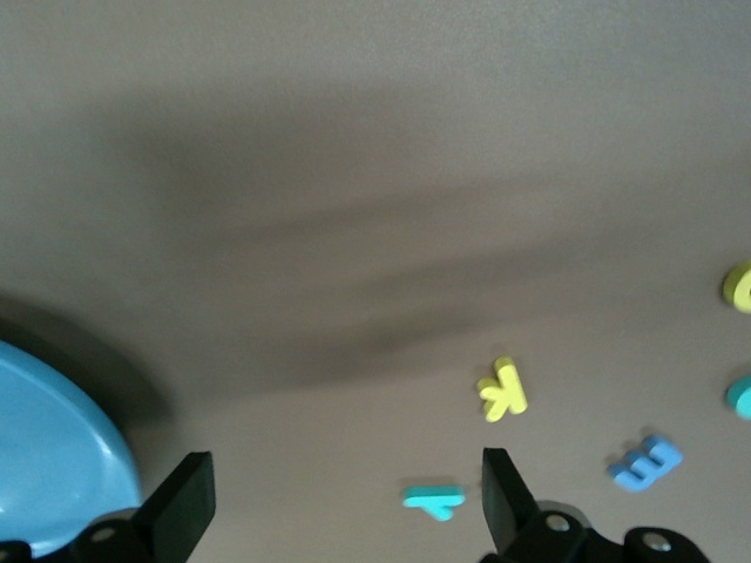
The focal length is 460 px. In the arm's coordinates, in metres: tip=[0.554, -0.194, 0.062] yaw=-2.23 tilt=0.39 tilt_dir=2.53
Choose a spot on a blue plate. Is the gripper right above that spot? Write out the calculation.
Blue plate: at (47, 456)
Where the gripper would land: (354, 346)
Gap right in the picture ≈ -0.169 m
Gap up in the picture ≈ -0.058 m
Picture right, in the arm's axes = (cos(yaw), sin(yaw)) = (cos(-2.23), sin(-2.23)) = (-0.612, -0.790)
Picture up, in the arm's axes = (-sin(yaw), cos(yaw)) = (0.790, -0.612)
Move = gap right × picture right + gap up × picture up = -0.169 × (-0.612, -0.790) + (-0.058) × (0.790, -0.612) = (0.058, 0.169) m
Goal = tip + move = (0.554, -0.194) + (0.058, 0.169) = (0.612, -0.025) m
Distance to move = √(0.058² + 0.169²) = 0.179 m
Lined up (within 0.02 m)? 0.179 ≥ 0.02, so no
